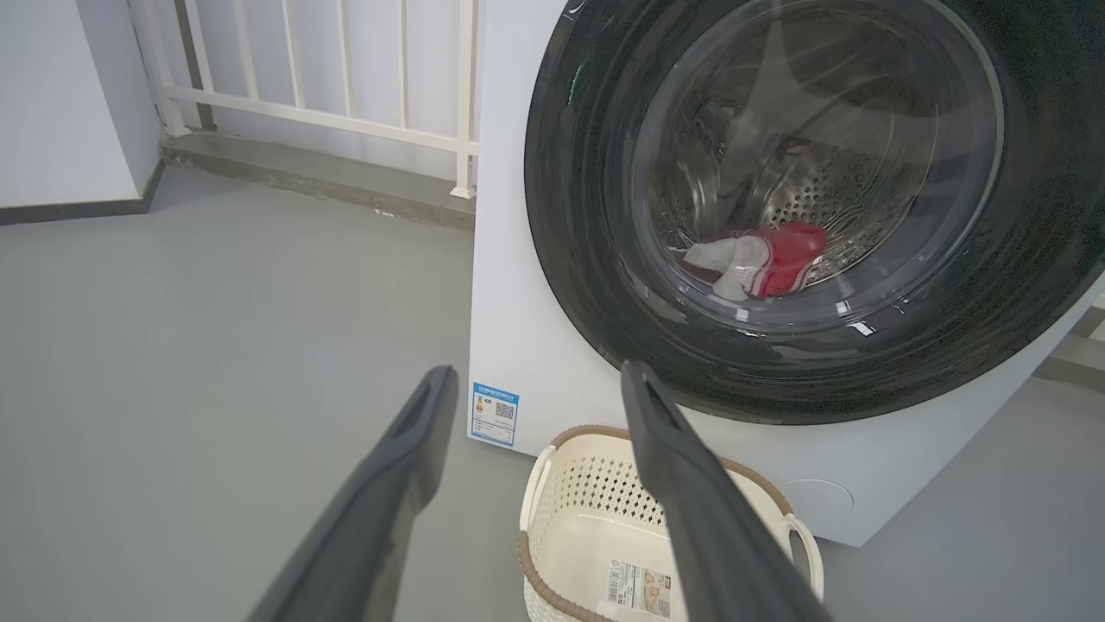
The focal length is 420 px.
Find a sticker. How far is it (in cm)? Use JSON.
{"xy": [493, 403], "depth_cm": 55.3}
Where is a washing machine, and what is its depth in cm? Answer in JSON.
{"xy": [884, 123], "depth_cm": 32.4}
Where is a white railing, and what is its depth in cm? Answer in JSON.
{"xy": [170, 92], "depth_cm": 115.0}
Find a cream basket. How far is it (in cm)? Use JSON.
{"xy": [592, 521], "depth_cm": 55.1}
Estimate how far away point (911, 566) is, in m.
0.530
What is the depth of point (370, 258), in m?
1.014
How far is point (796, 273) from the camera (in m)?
0.439
